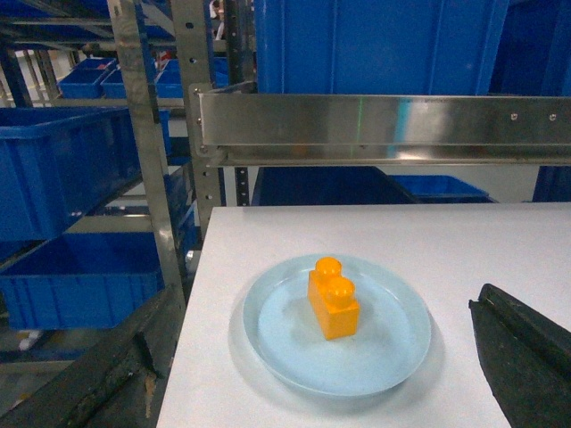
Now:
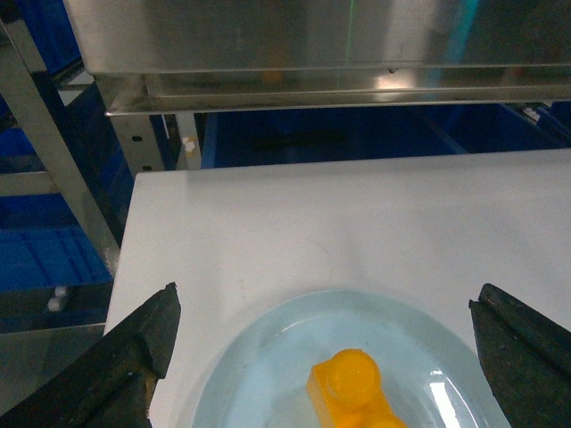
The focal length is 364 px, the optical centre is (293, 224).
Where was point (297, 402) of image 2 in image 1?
[302, 302]
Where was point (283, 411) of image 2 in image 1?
[294, 305]
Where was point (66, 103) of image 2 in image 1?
[170, 173]
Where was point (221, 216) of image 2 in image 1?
[263, 228]
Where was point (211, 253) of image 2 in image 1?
[256, 244]
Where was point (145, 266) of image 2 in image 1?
[219, 247]
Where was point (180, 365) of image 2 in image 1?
[238, 286]
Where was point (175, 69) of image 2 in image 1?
[247, 142]
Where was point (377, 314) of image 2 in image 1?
[352, 269]
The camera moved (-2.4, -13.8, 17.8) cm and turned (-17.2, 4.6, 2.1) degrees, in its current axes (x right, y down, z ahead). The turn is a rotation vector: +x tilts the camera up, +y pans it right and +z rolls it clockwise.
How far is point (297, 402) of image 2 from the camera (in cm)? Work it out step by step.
In image 1: (302, 302)
Lens distortion: small
Without the rotation = (302, 302) rotated by (17.2, -4.6, -2.1) degrees = (273, 192)
Parallax in y = 192 - 402 = -210 px
Pixels from centre = 192 - 224 = -32 px
Depth = (focal length × move down - pixels from centre × move ahead) / parallax = (364 × (-13.8) - (-32) × 17.8) / (-210) = (-5023.2 - (-569.6)) / (-210) = -4453.6 / (-210) = 21.2 cm
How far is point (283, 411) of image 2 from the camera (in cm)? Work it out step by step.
In image 1: (294, 305)
Lens distortion: small
Without the rotation = (294, 305) rotated by (17.2, -4.6, -2.1) degrees = (266, 195)
Parallax in y = 195 - 411 = -216 px
Pixels from centre = 195 - 224 = -29 px
Depth = (focal length × move down - pixels from centre × move ahead) / parallax = (364 × (-13.8) - (-29) × 17.8) / (-216) = (-5023.2 - (-516.2)) / (-216) = -4507 / (-216) = 20.9 cm
